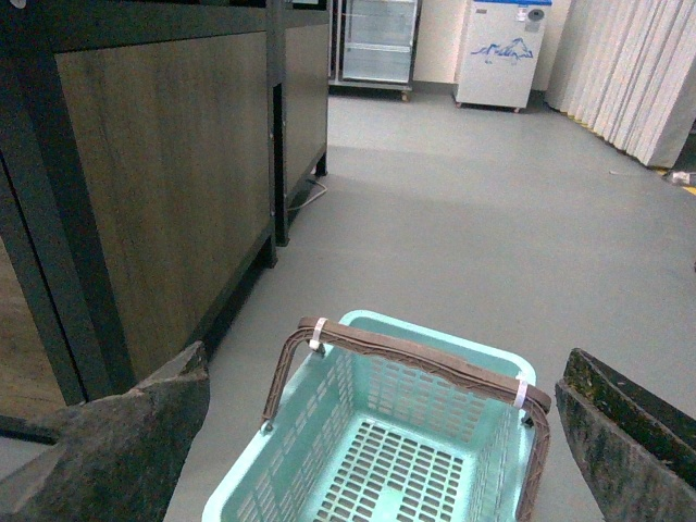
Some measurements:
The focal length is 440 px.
Tell me the distance from the viewpoint to the dark wood-panelled cabinet at (164, 196). It may not be in the frame, in which case answer null. From the lens, the dark wood-panelled cabinet at (164, 196) is about 58.3 cm away.
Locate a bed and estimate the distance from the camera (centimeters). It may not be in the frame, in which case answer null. null
Depth estimate for the spot at (45, 425), please. The spot at (45, 425) sits 6.8 cm from the camera.
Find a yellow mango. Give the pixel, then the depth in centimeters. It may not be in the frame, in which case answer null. null
